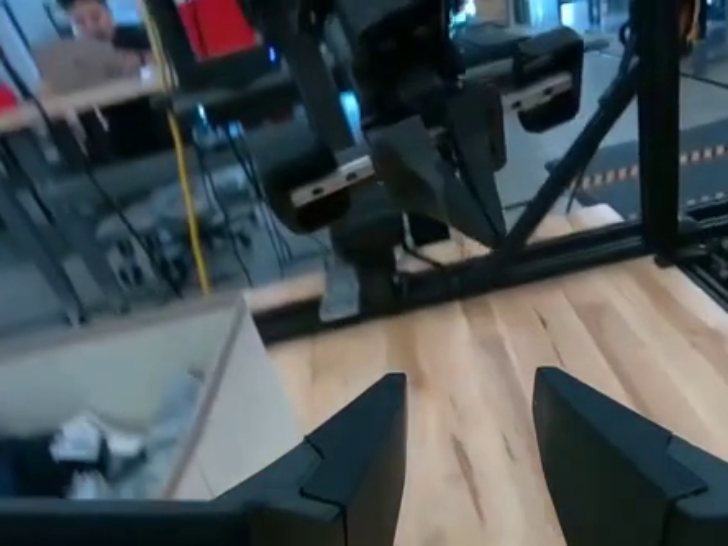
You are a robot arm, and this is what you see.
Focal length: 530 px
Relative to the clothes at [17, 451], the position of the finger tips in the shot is higher.
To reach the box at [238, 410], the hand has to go left.
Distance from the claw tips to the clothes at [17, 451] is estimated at 39.9 cm.
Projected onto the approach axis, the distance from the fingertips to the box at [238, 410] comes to 17.4 cm.
